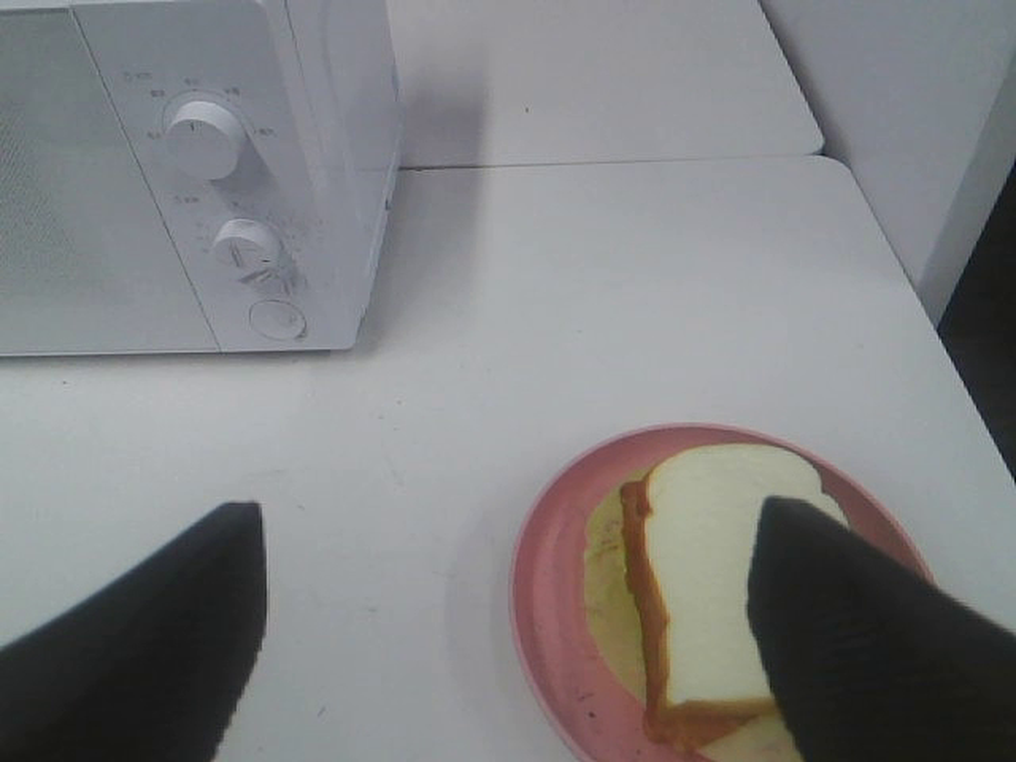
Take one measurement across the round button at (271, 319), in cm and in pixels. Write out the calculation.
Actual size ≈ 3.6 cm
Edges: (250, 319), (305, 319)
Size in the image = 305 - 250 = 55 px
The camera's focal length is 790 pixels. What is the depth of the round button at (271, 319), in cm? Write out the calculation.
Distance = focal length * actual size / size in the image = 790 * 3.6 / 55 = 51.7 cm
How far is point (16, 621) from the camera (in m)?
0.430
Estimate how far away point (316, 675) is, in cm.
40.2
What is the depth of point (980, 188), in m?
0.524
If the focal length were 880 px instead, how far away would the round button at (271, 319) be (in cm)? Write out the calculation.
Distance = focal length * actual size / size in the image = 880 * 3.6 / 55 = 57.6 cm
